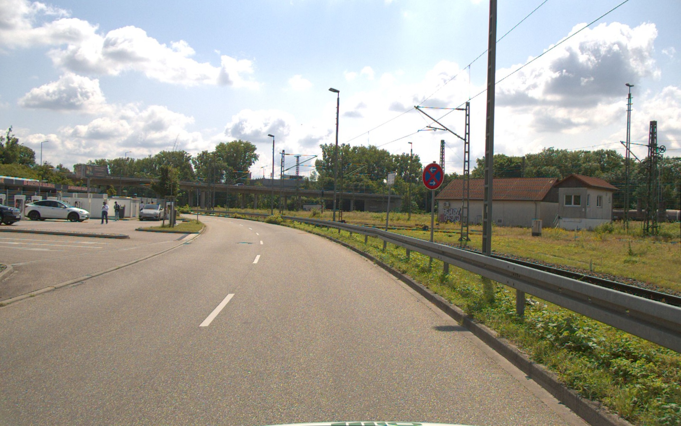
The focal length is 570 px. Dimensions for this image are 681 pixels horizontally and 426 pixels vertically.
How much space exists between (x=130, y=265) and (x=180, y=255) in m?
3.43

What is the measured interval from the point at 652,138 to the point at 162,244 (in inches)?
1546

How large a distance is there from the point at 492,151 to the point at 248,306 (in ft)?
24.6

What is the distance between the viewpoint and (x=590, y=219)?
65.2 metres

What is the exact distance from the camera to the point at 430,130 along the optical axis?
32.3 metres

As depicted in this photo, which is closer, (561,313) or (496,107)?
(561,313)

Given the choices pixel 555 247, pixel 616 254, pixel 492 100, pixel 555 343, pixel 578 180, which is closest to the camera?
pixel 555 343

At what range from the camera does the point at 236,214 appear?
79968 mm

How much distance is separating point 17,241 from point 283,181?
129ft

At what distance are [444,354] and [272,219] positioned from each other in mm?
52480

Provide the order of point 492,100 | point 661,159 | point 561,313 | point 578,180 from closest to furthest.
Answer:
1. point 561,313
2. point 492,100
3. point 661,159
4. point 578,180

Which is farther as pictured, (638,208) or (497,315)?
(638,208)

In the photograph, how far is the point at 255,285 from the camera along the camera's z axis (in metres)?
12.0

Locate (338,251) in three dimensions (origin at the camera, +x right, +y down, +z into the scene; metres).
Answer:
(-0.29, 1.52, 22.05)

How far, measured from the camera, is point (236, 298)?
33.5 feet

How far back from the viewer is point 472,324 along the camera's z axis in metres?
7.58

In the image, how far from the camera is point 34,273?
14021mm

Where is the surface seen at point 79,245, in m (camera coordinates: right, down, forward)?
(-10.66, 1.39, 22.95)

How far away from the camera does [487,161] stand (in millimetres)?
14217

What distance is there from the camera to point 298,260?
17.9 metres

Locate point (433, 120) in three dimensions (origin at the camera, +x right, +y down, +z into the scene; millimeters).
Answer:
(4917, -4751, 32139)

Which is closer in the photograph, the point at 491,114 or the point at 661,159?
the point at 491,114

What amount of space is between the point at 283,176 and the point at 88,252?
4147 cm
